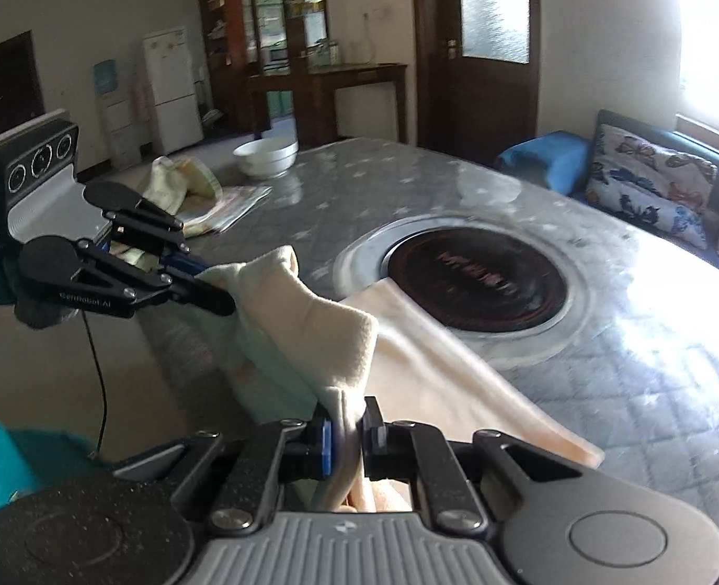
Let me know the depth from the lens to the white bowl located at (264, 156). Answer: about 0.73 m
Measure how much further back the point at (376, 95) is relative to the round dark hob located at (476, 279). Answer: about 2.02 m
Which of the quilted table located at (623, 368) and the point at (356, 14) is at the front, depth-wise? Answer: the quilted table located at (623, 368)
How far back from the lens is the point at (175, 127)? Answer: about 3.61 m
